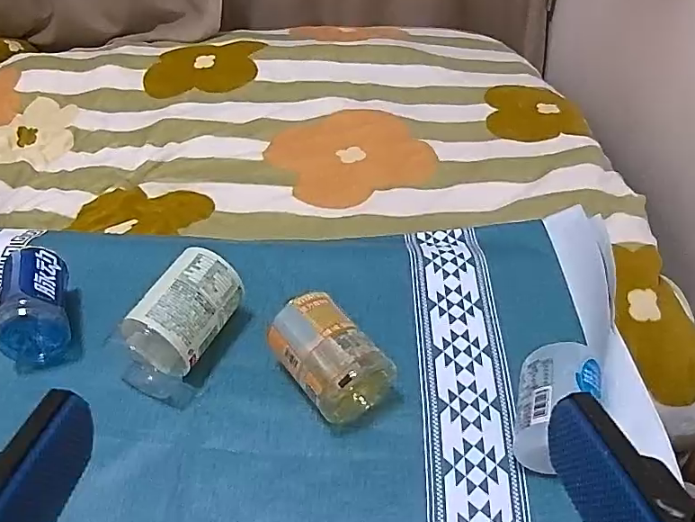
Which half of the photo, right or left, would you crop off to keep the blue label at 36,272?
1) right
2) left
1
Moving from the blue label at 36,272 to the white label at 196,296, does the horizontal pixel coordinate increase?
1) no
2) yes
2
